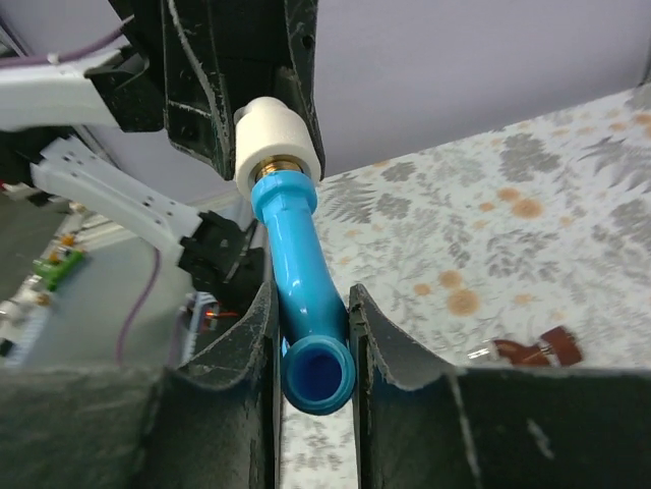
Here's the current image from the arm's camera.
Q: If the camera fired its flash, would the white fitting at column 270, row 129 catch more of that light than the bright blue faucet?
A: no
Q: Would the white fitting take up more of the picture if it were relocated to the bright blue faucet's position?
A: yes
